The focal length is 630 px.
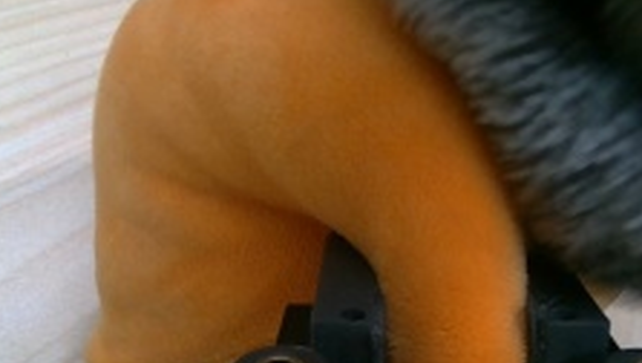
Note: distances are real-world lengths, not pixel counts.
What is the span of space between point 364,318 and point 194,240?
0.033 meters

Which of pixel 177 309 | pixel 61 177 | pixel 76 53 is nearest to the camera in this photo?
pixel 177 309

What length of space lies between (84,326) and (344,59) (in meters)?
0.118

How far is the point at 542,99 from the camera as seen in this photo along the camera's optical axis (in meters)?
0.081

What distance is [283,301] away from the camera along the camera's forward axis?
0.330 ft

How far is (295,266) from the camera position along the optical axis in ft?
0.323

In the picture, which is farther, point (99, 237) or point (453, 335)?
point (99, 237)

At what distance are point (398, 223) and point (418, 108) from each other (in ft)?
0.047

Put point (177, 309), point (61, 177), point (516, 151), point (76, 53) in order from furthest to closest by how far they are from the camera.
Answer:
point (76, 53) → point (61, 177) → point (177, 309) → point (516, 151)

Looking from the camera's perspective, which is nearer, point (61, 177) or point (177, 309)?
point (177, 309)

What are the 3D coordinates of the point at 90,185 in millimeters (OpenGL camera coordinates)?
(-67, -2, -192)

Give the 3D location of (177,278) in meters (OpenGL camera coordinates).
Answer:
(-0.023, -0.015, -0.101)

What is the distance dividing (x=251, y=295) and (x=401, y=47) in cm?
4.7

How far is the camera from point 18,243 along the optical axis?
0.562 ft

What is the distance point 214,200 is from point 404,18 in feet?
0.129

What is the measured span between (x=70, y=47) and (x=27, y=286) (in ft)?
0.315

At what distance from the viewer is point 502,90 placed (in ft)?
0.234

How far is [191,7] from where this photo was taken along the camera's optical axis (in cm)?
8.6

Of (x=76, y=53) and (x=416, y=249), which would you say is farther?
(x=76, y=53)

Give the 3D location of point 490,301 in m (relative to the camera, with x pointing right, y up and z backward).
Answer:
(0.021, -0.015, -0.075)

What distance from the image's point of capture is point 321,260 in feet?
0.292

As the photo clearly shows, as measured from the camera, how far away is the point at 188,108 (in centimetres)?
8.8

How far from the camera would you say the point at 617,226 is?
0.083 meters
